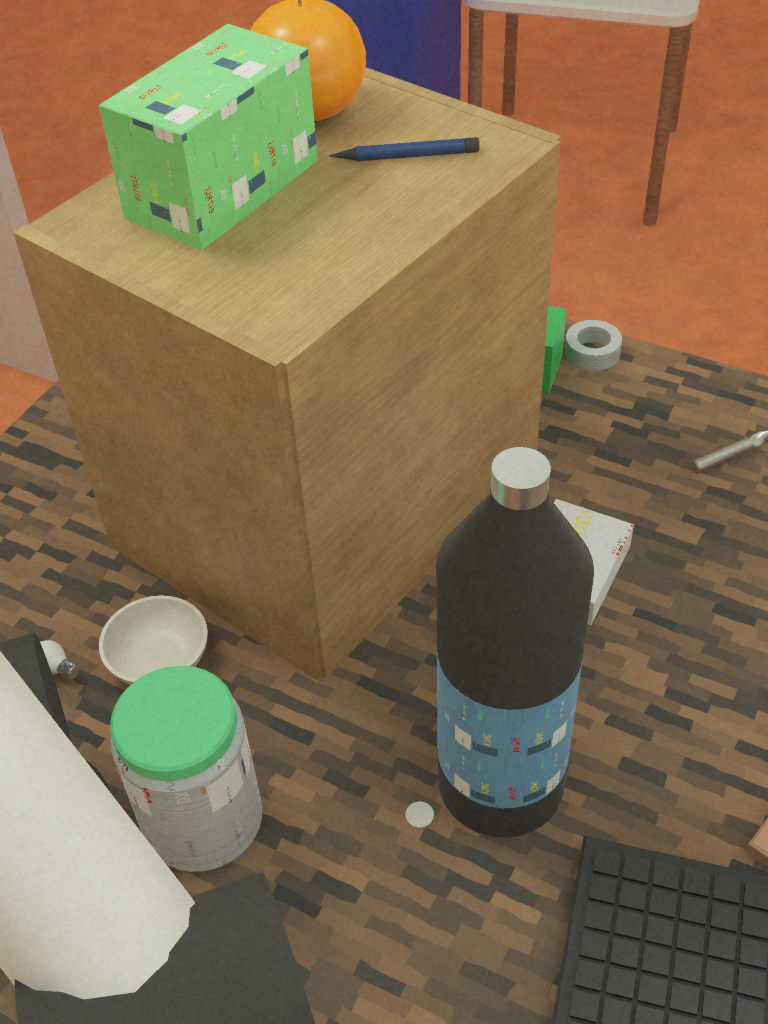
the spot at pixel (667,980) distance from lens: 73.8 cm
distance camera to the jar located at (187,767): 72.2 cm
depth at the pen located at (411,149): 82.4 cm
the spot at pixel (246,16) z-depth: 328.3 cm
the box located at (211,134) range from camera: 72.9 cm
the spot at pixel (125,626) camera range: 94.0 cm
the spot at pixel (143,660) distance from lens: 93.0 cm
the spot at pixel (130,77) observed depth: 308.0 cm
